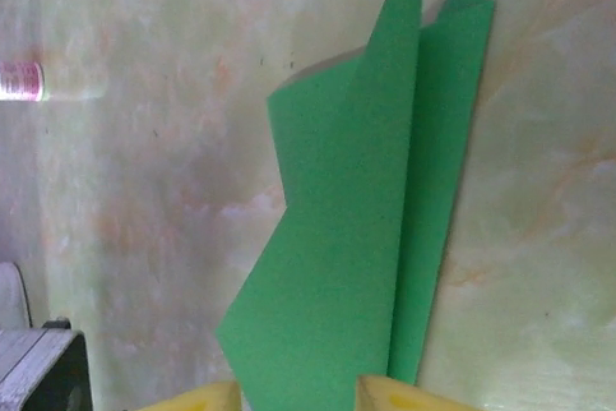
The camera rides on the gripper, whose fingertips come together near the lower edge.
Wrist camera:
The separation between the fingertips and the paper at (355, 269) measures 4.3 cm.
